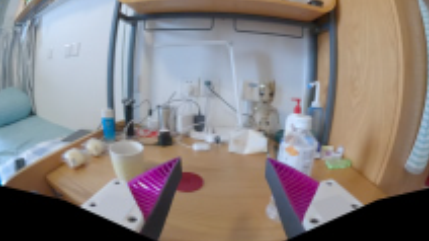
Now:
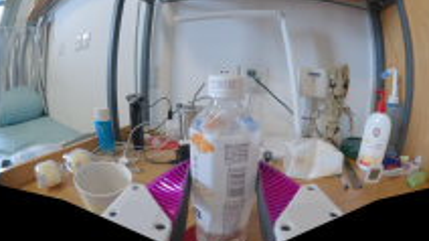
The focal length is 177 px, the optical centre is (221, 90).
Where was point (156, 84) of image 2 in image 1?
[139, 89]
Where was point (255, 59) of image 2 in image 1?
[212, 73]
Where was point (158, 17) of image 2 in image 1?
[140, 37]
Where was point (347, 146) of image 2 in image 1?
[277, 136]
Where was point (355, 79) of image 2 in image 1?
[288, 87]
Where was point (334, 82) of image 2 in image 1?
[263, 92]
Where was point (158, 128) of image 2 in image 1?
[142, 122]
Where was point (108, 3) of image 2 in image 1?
[96, 17]
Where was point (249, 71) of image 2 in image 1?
[206, 82]
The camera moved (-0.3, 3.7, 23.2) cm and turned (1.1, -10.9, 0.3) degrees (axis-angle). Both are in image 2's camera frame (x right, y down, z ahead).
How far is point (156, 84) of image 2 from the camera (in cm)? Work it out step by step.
Match in image 1: (139, 89)
Lens distortion: too large to triangulate
Depth ≈ 61.8 cm
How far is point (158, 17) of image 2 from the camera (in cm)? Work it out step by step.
Match in image 1: (140, 37)
Lens distortion: too large to triangulate
Depth ≈ 60.1 cm
